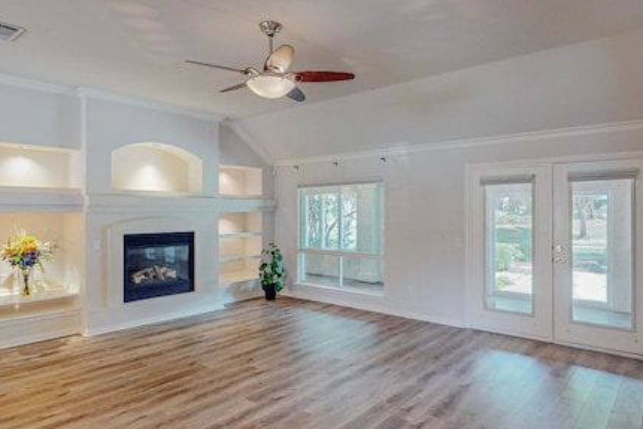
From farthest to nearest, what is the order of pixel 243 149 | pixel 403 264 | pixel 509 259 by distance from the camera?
pixel 243 149
pixel 403 264
pixel 509 259

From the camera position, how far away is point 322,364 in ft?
14.5

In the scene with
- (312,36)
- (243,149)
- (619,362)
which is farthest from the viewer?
(243,149)

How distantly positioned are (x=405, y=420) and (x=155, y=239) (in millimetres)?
4464

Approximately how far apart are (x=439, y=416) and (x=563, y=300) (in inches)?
102

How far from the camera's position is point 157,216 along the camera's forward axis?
627cm

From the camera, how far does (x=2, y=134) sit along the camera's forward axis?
517 centimetres

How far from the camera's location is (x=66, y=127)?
18.4 ft

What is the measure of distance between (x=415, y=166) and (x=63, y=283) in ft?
17.1

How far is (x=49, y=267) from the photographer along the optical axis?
19.9 feet

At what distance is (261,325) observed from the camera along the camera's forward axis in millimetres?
5946

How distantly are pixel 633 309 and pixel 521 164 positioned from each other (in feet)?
6.57

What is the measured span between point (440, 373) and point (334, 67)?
328 cm

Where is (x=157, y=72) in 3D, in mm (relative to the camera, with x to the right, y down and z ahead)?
(-1778, -1561, 4721)

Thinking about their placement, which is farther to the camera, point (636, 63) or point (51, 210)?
point (51, 210)

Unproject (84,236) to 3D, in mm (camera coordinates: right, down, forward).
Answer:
(-3041, 275, 5644)

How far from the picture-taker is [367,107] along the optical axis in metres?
5.62

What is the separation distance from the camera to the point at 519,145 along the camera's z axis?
16.9 feet

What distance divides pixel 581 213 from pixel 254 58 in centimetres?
401

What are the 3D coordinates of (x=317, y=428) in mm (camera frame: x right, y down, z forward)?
(-23, 1576, 3146)

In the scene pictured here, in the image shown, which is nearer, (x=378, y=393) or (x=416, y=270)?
(x=378, y=393)

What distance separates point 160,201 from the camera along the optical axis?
627 centimetres

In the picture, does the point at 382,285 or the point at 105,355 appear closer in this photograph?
the point at 105,355
